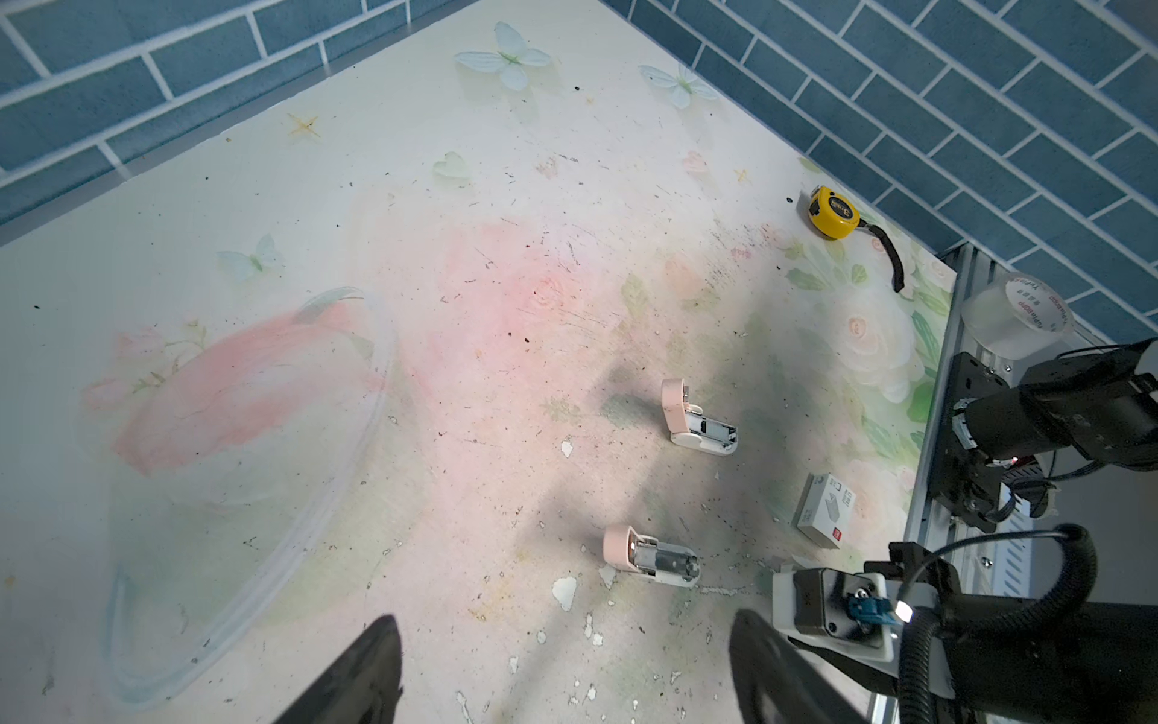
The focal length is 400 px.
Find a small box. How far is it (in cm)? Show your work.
Pixel: (826, 516)
Edges: (817, 545), (837, 479)
Size in the image = √((837 − 817)² + (545 − 479)²) = 69 px
Physical size ≈ 5.8 cm
Depth = focal length × physical size / size in the image = 400 × 5.8 / 69 = 33.6 cm
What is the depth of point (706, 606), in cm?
31.6
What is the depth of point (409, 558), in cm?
27.6
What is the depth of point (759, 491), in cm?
36.3
